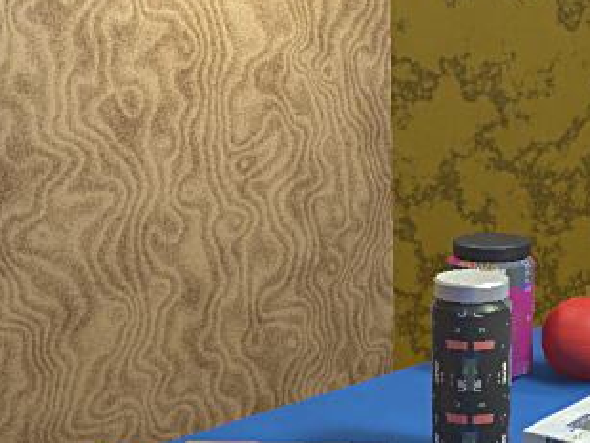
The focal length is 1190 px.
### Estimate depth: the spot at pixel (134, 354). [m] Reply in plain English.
1.27 meters, roughly.

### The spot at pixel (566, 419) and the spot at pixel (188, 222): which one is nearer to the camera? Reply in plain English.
Should be the spot at pixel (566, 419).

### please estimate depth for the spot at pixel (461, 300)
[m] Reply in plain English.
Around 0.85 meters.

